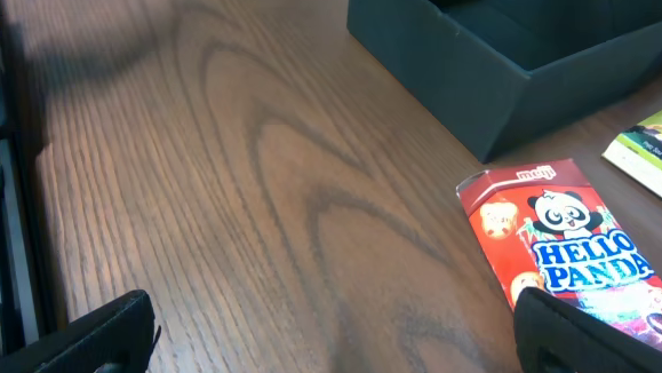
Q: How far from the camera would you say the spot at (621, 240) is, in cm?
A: About 19.1 centimeters
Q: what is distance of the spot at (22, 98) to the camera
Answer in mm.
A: About 302 millimeters
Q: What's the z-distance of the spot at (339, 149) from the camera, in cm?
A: About 28.2 centimeters
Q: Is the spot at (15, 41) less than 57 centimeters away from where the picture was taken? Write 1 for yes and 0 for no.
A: 1
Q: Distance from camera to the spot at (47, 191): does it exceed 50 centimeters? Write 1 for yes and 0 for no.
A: 0
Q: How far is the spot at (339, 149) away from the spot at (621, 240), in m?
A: About 0.179 meters
